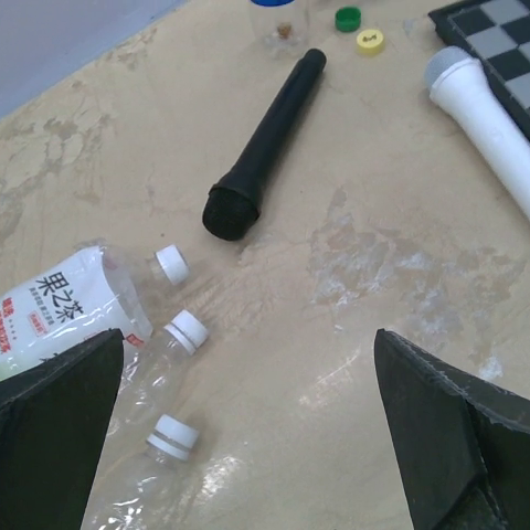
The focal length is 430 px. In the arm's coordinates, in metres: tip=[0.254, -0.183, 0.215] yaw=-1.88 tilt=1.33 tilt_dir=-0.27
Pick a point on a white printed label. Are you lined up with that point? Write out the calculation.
White printed label: pixel (32, 315)
Spot straight below the gripper: (298, 423)
Offset right in the picture ≈ -0.183 m
Offset up in the picture ≈ 0.066 m
Picture right, in the arm's axes = (cos(yaw), sin(yaw)) = (cos(-1.88), sin(-1.88)) = (-0.304, -0.953)
Picture up, in the arm's axes = (-sin(yaw), cos(yaw)) = (0.953, -0.304)
Move = offset right × picture right + offset up × picture up = -0.183 × (-0.304, -0.953) + 0.066 × (0.953, -0.304) = (0.119, 0.154) m
Target = tip + move = (0.254, -0.183) + (0.119, 0.154) = (0.373, -0.029) m
Distance to move = √(0.119² + 0.154²) = 0.195 m
Lined up (within 0.02 m)? 0.195 ≥ 0.02, so no
